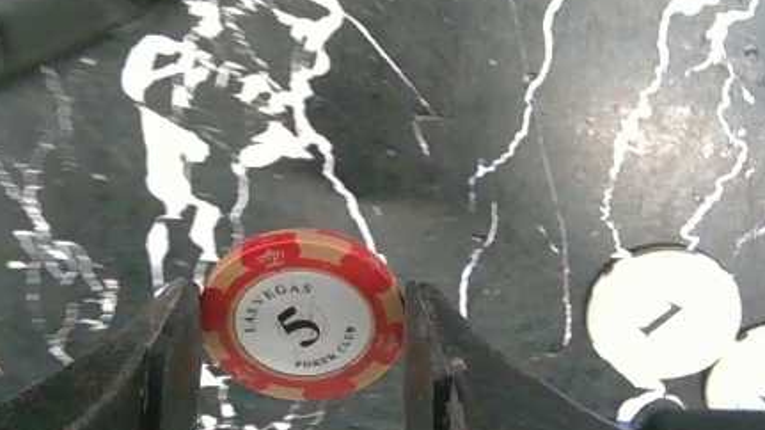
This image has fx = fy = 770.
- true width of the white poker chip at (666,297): 1.6 in
